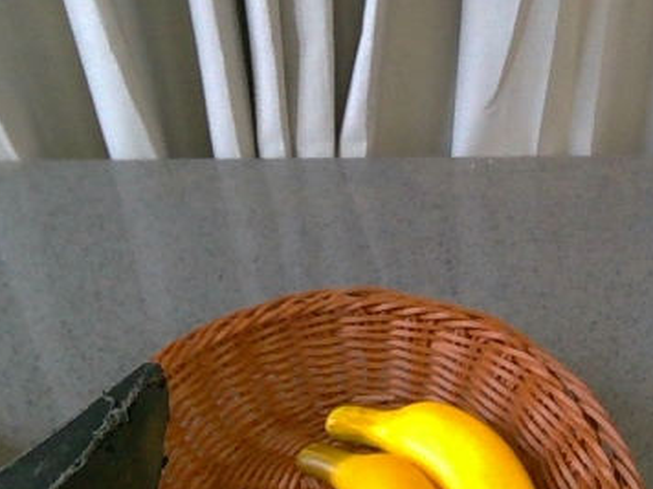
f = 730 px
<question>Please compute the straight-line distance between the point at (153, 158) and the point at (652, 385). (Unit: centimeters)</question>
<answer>46.2</answer>
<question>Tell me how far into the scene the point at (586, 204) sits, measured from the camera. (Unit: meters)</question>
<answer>0.554</answer>
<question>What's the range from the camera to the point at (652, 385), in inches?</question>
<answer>15.6</answer>
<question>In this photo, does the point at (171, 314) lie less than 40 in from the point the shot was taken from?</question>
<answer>Yes.</answer>
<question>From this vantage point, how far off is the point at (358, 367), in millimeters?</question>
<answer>384</answer>
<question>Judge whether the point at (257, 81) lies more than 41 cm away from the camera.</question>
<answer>Yes.</answer>
